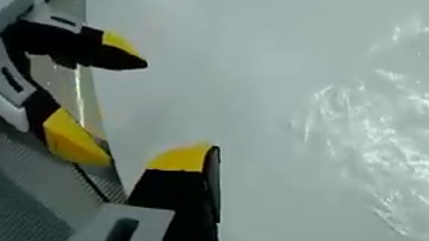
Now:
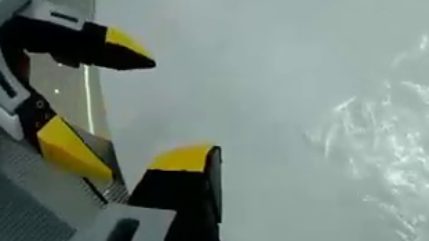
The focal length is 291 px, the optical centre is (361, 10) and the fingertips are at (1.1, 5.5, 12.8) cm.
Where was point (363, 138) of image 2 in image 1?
[339, 123]
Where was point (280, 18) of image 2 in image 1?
[263, 18]
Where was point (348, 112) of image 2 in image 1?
[325, 99]
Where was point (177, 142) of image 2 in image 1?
[174, 142]
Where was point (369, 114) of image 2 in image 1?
[344, 100]
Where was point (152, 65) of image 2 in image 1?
[144, 65]
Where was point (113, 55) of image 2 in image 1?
[109, 57]
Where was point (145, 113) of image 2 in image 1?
[139, 113]
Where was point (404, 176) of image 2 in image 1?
[379, 155]
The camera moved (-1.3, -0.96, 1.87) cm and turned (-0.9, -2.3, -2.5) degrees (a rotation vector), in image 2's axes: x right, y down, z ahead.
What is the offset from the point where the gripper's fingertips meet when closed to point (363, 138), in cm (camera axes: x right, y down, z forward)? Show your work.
Match in image 1: (339, 123)
Lens distortion: too large to triangulate
Estimated depth ~ 20.0 cm
Right of the camera ~ 0.2 cm
Down from the camera ~ 9.5 cm
From the fingertips = (right, down, depth) - fingertips = (0.2, 9.5, 20.0) - (1.1, 5.5, 12.8) = (-0.9, 4.0, 7.2) cm
Would the fingertips close on that exact spot? no
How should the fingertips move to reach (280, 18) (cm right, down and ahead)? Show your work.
Match in image 1: (263, 18)
Lens distortion: small
Without the rotation = (263, 18) rotated by (0.9, 2.3, 2.5) degrees = (276, 9)
Parallax in y = 9 - 18 = -9 px, too small to triangulate
Estimated depth ~ 33.0 cm
Right of the camera ~ -9.4 cm
Down from the camera ~ 1.0 cm
From the fingertips = (right, down, depth) - fingertips = (-9.4, 1.0, 33.0) - (1.1, 5.5, 12.8) = (-10.5, -4.5, 20.2) cm
Would the fingertips close on that exact spot? no
